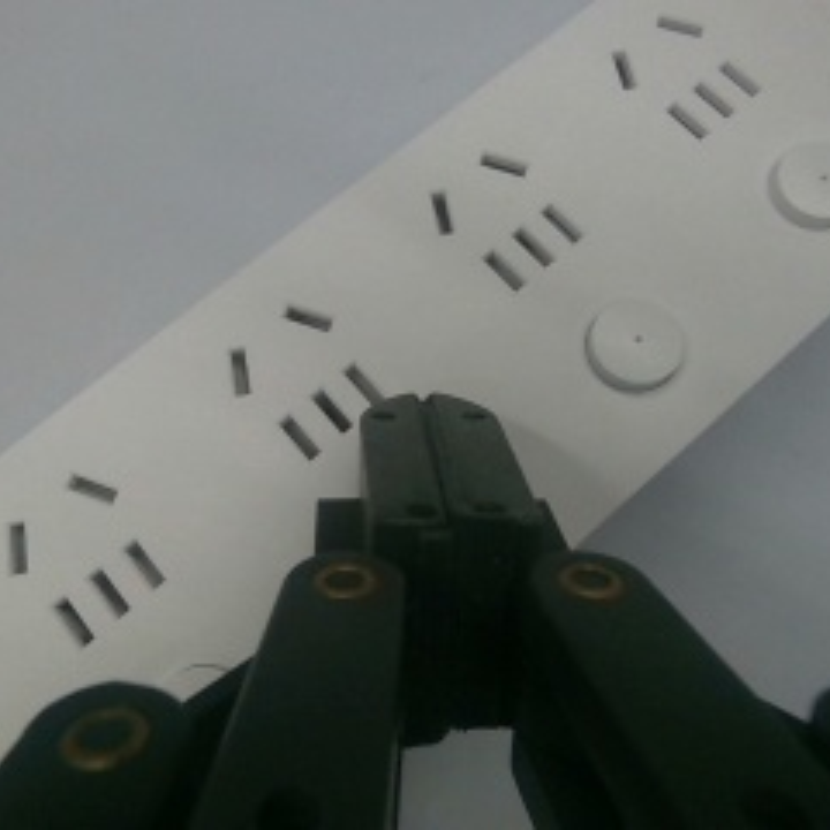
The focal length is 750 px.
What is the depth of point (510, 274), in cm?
12.0
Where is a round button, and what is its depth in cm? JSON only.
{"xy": [634, 347], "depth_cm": 11.3}
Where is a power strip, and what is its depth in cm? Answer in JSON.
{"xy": [510, 261], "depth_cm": 11.9}
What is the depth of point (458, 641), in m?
0.076
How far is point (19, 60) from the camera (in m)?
0.172
